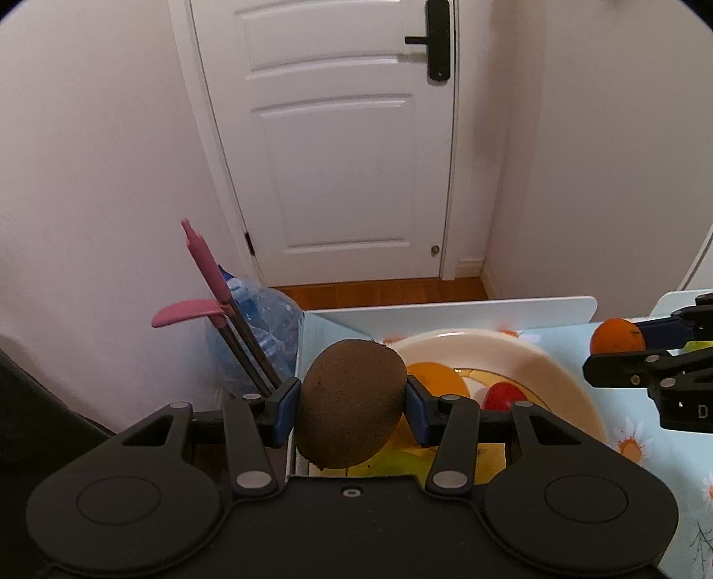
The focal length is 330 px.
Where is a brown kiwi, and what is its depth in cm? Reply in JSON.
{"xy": [350, 407], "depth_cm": 12.4}
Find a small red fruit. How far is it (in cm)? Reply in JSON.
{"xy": [501, 394], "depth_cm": 20.6}
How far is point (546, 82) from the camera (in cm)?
60.2
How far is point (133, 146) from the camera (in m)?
0.59
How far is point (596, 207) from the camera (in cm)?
55.1
